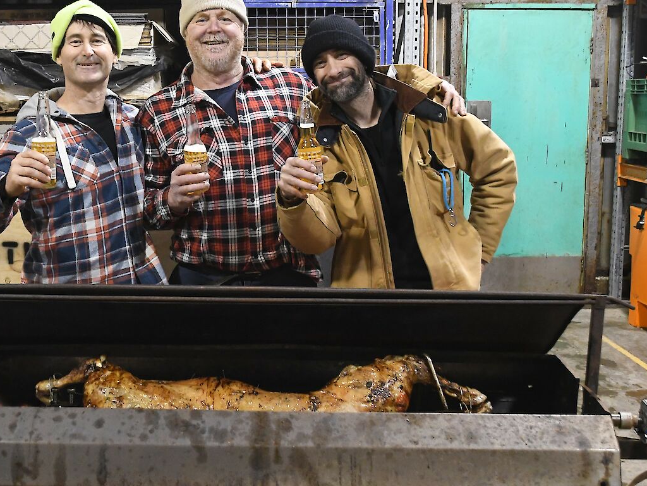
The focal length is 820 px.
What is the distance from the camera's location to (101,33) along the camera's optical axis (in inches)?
95.5

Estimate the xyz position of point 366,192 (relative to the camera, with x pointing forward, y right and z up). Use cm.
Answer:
(252, 13, 15)

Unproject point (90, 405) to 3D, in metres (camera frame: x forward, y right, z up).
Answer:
(2.03, -0.59, -0.41)

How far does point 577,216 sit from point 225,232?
4.54 m

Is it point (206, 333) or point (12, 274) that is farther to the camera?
point (12, 274)

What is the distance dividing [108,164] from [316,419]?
116 centimetres

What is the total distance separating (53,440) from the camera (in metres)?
1.67

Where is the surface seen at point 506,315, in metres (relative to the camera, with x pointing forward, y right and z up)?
(2.04, 0.45, -0.18)

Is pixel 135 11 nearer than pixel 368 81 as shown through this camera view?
No

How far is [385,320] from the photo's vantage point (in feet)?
6.94

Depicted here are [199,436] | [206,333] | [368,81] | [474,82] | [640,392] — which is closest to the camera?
[199,436]

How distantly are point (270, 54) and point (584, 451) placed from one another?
12.6 feet

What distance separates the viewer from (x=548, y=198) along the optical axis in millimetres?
6496

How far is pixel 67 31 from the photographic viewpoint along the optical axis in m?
2.40

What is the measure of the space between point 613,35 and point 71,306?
5.46 metres

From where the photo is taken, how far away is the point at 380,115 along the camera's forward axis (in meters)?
2.61

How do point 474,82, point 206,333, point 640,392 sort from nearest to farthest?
point 206,333, point 640,392, point 474,82

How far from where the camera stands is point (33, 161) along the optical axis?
209cm

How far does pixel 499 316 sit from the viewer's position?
80.8 inches

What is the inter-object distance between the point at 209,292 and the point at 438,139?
40.4 inches

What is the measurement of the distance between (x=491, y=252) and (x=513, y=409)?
0.73 m

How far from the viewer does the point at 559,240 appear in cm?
659

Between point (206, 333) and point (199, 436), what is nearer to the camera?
point (199, 436)
